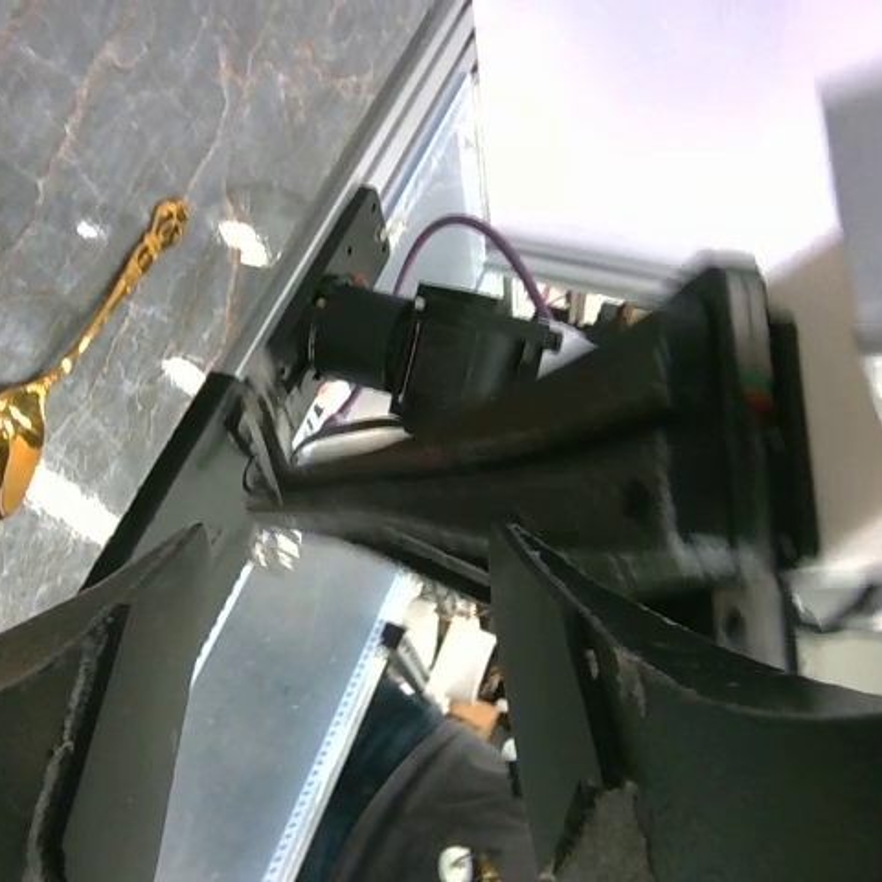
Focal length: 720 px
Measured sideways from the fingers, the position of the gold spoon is five inches to the left.
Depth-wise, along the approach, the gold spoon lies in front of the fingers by four inches.
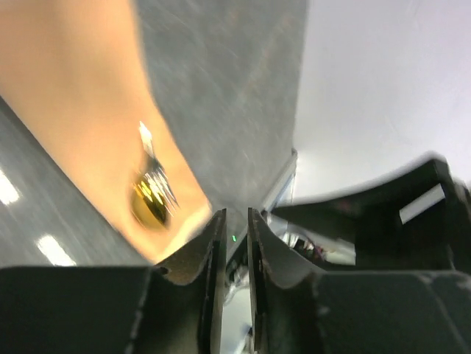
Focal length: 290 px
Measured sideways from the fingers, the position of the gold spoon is three inches to the left.
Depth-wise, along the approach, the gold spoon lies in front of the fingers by three inches.
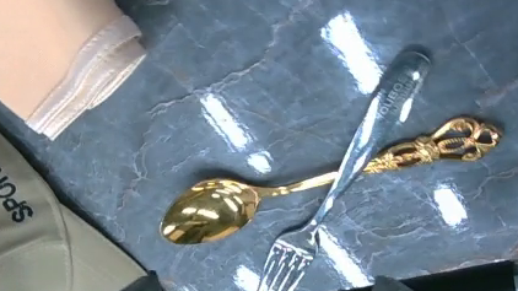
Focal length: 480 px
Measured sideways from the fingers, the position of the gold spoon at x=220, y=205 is one inch to the left.
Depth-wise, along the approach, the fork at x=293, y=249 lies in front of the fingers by three inches.
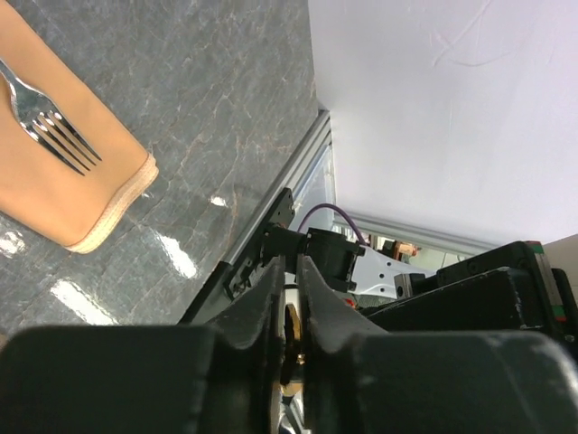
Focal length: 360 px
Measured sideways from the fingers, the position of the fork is six inches to the left.
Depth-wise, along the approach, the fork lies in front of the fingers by four inches.
